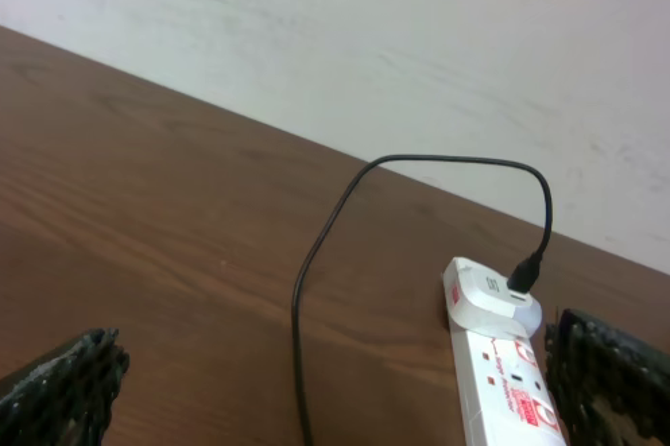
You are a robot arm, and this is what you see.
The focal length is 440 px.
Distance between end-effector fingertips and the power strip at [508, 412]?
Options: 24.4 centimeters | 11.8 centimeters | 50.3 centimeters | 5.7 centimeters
24.4 centimeters
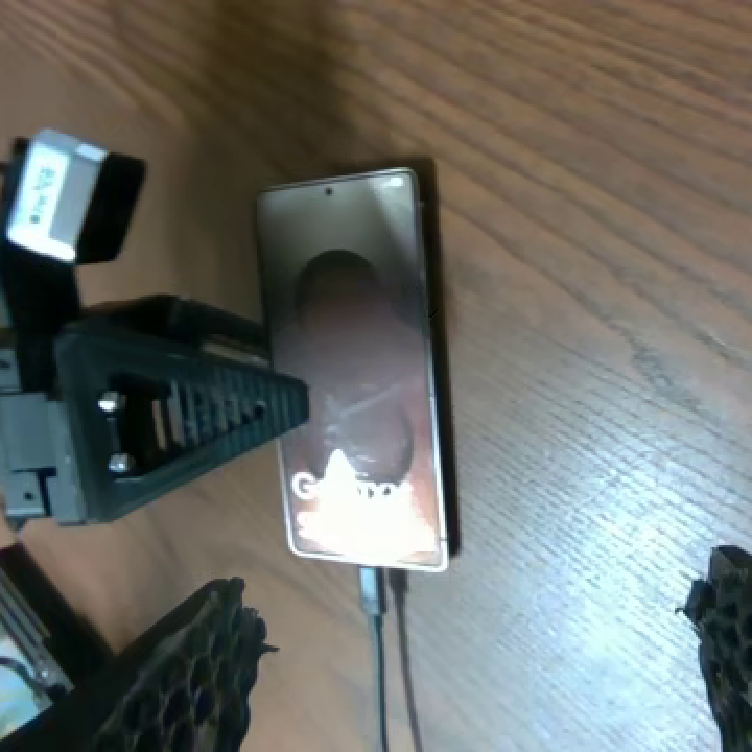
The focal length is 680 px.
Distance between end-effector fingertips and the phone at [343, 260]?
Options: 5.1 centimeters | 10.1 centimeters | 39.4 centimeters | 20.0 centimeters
20.0 centimeters
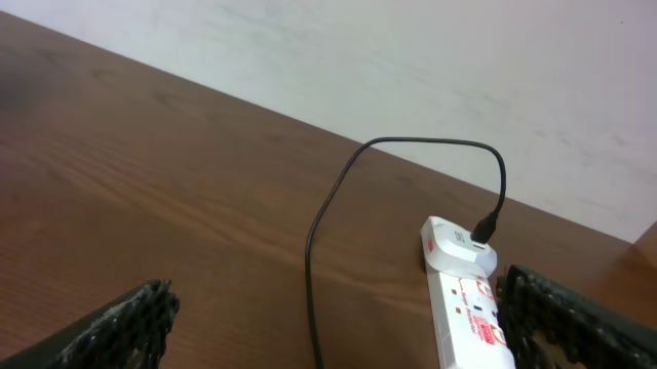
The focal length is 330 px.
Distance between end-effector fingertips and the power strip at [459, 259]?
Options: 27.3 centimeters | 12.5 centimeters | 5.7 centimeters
27.3 centimeters
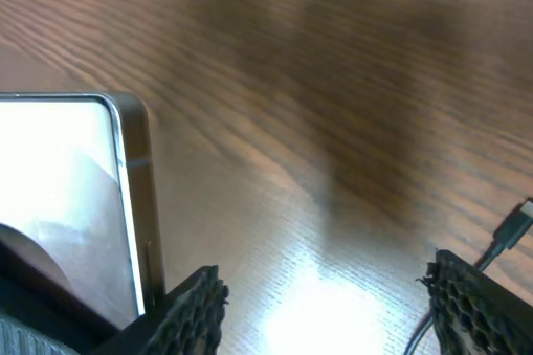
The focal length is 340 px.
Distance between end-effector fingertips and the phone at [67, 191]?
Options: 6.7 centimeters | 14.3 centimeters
6.7 centimeters
